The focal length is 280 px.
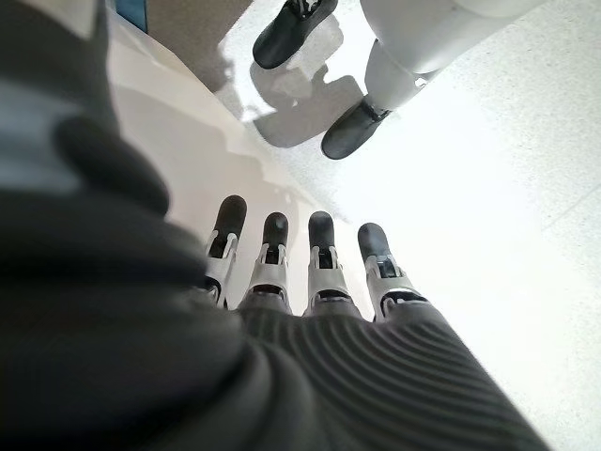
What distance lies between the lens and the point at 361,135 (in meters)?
0.492

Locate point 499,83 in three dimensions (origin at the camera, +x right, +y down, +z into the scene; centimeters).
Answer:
(38.5, -24.5, 47.4)

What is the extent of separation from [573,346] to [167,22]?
96.5cm

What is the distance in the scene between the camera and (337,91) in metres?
0.515

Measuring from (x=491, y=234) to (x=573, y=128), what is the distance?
0.221 m

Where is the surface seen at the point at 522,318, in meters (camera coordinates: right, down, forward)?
(0.440, 0.164, 0.488)

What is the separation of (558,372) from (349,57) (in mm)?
679

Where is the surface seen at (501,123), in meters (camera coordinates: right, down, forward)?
(0.395, -0.178, 0.482)

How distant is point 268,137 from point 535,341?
61.4 centimetres

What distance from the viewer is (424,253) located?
514 millimetres

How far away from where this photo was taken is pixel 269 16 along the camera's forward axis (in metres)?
0.523

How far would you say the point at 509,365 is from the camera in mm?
495

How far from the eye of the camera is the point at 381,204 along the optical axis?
52.4 centimetres

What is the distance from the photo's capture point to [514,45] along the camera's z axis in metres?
0.459

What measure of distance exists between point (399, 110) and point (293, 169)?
0.717 feet

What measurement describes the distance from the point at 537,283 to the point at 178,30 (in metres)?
0.814

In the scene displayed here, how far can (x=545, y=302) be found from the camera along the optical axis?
0.481 meters

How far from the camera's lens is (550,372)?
0.484 m
